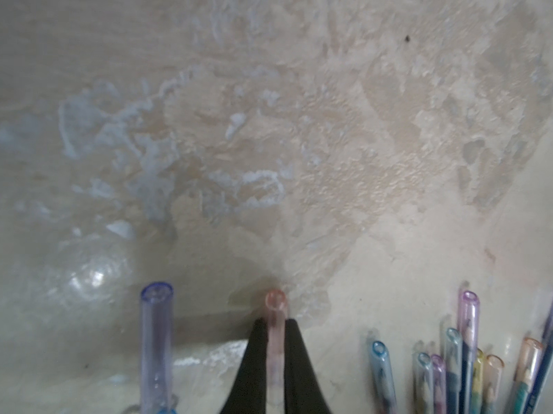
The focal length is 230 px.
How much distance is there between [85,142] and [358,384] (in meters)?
0.16

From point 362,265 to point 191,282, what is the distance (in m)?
0.07

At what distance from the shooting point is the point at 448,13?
9.1 cm

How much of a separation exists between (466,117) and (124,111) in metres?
0.14

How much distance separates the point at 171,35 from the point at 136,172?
0.124 feet

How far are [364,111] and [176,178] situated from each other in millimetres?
73

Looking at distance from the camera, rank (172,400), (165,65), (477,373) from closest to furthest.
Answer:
(165,65) → (172,400) → (477,373)

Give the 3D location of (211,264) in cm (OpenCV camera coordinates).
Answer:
(-2.3, 1.9, 8.4)

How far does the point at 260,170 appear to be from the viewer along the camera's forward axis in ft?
0.27

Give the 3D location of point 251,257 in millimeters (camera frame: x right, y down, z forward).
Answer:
(-9, 18, 89)

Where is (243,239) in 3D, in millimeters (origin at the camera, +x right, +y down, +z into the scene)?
(-12, 11, 86)

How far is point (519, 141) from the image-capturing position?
125mm

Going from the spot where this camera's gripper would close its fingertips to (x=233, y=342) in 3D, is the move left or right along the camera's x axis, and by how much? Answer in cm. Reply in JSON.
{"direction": "left", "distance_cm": 1.9}

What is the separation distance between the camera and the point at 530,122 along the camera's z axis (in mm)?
125

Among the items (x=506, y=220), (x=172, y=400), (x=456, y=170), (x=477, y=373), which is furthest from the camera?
(x=477, y=373)

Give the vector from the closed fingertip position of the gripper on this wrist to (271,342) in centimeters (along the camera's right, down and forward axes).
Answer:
(-0.3, 0.6, 0.3)

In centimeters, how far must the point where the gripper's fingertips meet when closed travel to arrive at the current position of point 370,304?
5.0

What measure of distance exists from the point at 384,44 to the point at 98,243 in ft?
0.38

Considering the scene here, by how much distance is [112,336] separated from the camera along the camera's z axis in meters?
0.08

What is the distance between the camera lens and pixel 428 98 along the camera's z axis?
0.10 m

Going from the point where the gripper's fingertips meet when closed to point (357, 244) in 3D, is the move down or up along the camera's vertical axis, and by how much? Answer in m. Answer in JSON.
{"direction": "up", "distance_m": 0.033}

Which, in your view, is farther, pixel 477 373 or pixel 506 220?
pixel 477 373

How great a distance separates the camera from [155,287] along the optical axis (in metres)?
0.08

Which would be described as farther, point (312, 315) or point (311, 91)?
point (312, 315)

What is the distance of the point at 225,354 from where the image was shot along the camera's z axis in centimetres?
9.5

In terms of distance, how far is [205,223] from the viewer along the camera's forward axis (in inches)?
3.14

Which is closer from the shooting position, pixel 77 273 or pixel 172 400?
pixel 77 273
